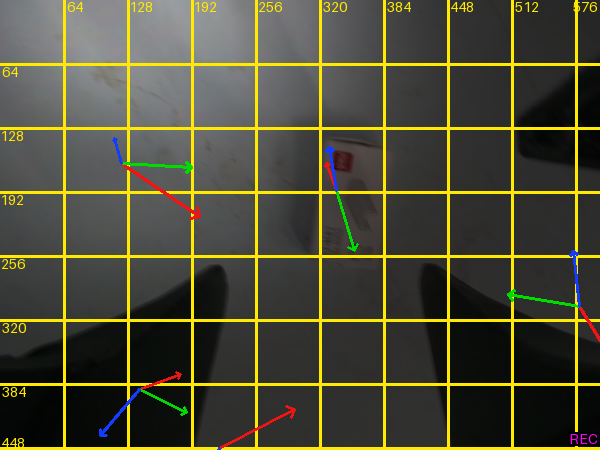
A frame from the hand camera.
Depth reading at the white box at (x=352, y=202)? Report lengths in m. 0.177
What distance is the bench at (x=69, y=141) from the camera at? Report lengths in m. 0.184
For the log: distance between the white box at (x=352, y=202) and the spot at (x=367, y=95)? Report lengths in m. 0.053
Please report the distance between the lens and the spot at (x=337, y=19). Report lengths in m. 0.183
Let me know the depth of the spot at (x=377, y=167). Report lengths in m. 0.176
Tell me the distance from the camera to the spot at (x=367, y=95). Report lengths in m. 0.188
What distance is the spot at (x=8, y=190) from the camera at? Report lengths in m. 0.186
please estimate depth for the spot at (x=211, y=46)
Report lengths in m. 0.182
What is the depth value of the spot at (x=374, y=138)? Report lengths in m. 0.191
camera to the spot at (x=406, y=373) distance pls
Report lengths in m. 0.205
